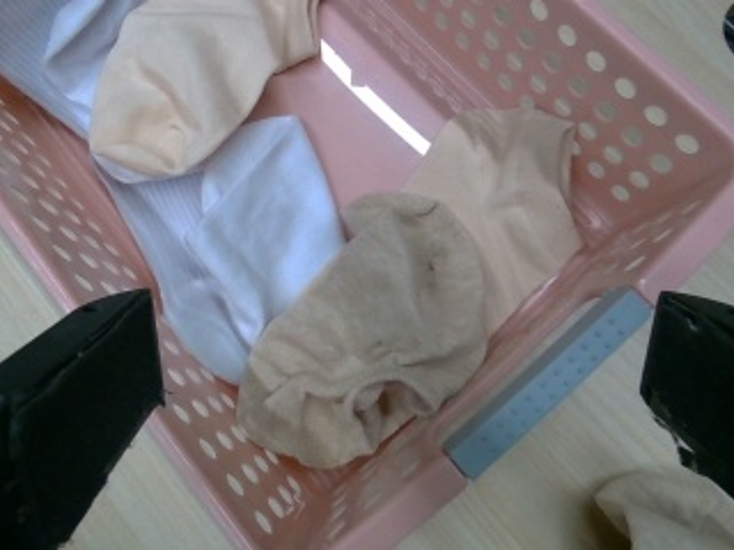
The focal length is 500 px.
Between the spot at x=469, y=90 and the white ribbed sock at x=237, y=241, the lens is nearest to the white ribbed sock at x=237, y=241.
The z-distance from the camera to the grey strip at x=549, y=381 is 15.5 cm.
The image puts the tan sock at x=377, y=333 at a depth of 20.0 cm.
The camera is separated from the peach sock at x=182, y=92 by 22.8 cm.
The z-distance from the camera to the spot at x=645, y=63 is 17.5 cm.
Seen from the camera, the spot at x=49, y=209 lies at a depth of 20.4 cm.
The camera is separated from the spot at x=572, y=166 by 24.0 cm.
